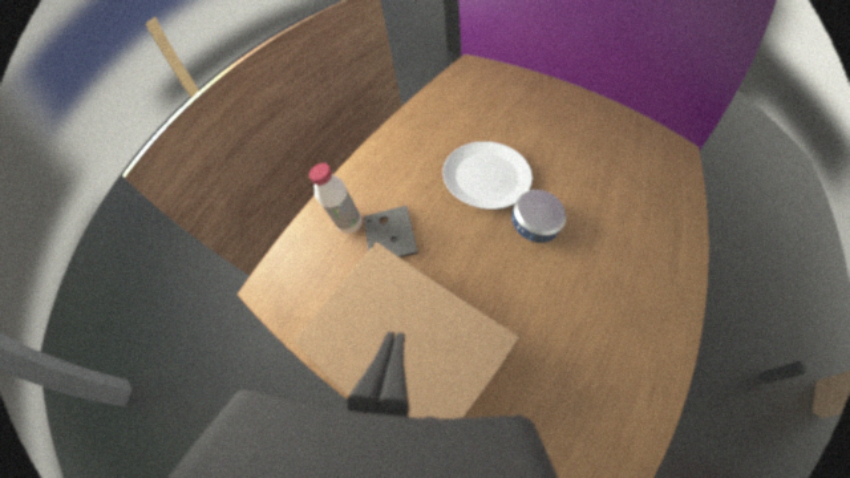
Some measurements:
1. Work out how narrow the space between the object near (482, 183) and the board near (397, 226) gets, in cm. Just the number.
7
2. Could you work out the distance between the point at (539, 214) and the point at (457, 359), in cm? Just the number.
25
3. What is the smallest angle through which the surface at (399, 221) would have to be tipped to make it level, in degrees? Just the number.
0
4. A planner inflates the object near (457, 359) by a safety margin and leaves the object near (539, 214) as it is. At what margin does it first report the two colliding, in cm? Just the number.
15
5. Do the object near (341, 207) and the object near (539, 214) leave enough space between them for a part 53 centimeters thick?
nope
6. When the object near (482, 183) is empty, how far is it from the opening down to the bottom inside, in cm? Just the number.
1
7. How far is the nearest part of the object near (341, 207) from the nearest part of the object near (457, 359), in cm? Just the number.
9
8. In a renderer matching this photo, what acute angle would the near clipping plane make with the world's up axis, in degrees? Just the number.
61
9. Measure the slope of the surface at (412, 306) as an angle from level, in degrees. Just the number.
0
